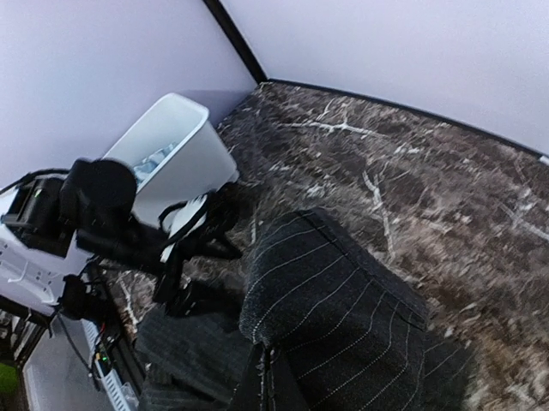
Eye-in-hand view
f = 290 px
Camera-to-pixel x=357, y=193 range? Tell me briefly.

The z-distance from the camera to pixel x=357, y=193 is 18.6 inches.

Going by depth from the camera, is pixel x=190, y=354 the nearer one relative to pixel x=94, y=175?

No.

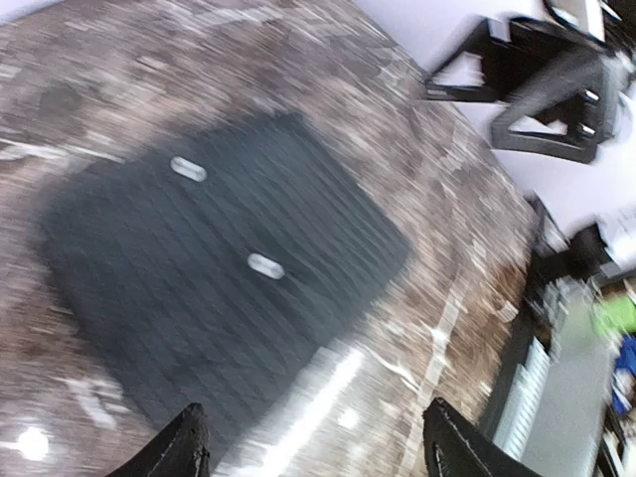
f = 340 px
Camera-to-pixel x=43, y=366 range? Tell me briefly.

The z-distance from the camera to pixel x=43, y=366 is 6.6 inches.

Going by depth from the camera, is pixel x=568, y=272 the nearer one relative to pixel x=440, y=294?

No.

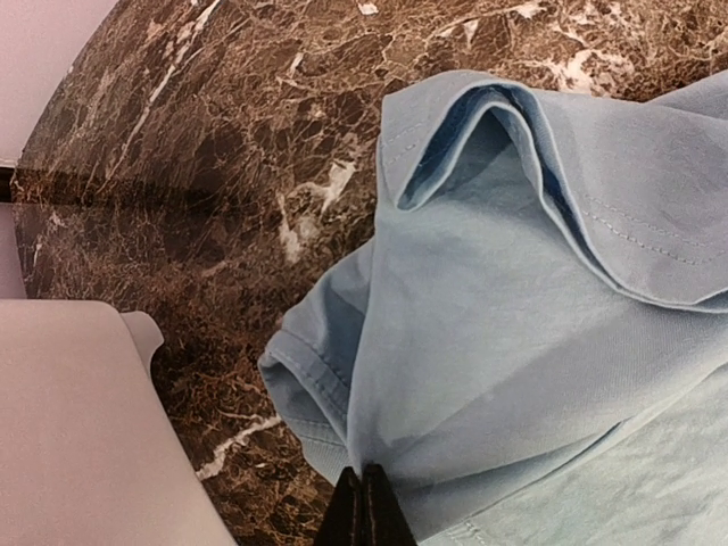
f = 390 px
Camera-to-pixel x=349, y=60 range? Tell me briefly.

The z-distance from the camera to pixel x=349, y=60 is 5.2 inches.

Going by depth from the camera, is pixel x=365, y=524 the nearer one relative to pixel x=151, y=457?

Yes.

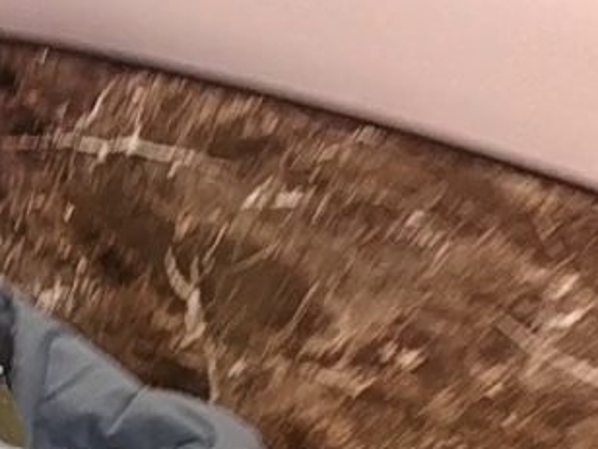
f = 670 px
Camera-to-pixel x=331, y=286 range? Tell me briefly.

The z-distance from the camera to pixel x=331, y=286 is 17.6 inches.

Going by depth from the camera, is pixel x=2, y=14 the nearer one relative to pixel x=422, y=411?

No.

